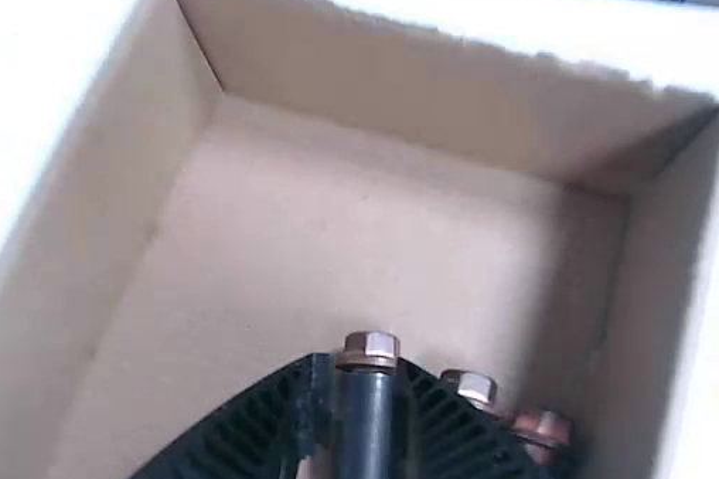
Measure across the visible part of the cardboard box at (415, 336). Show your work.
Actual size ≈ 15.5 cm
Edges: (2, 253), (678, 389)
Size in pixels = √((678 − 2)² + (389 − 253)²) = 690 px
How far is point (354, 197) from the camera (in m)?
0.20
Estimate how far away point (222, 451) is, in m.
0.10
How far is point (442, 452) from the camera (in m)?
0.10
